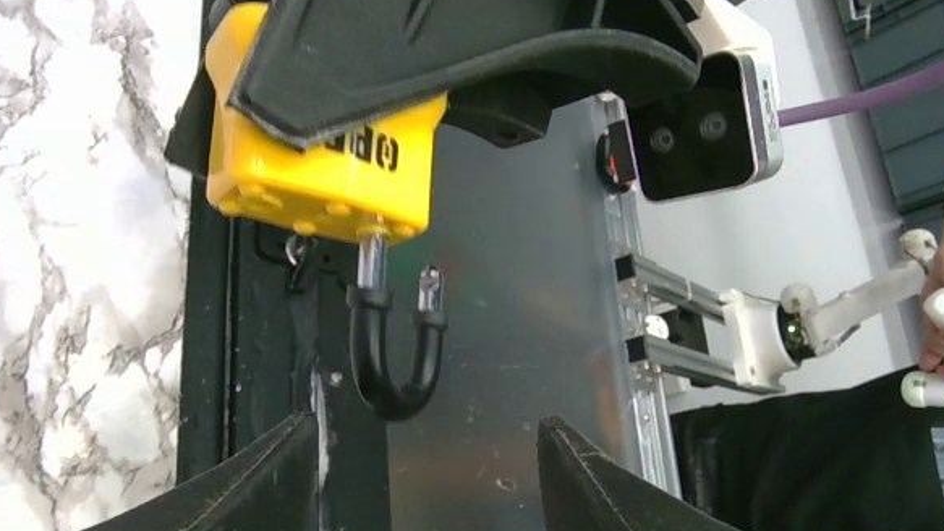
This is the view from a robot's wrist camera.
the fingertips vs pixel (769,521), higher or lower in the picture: higher
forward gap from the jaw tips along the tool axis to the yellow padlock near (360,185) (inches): 0.9
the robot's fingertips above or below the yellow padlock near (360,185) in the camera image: below
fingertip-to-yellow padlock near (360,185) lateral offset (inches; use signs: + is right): -0.5
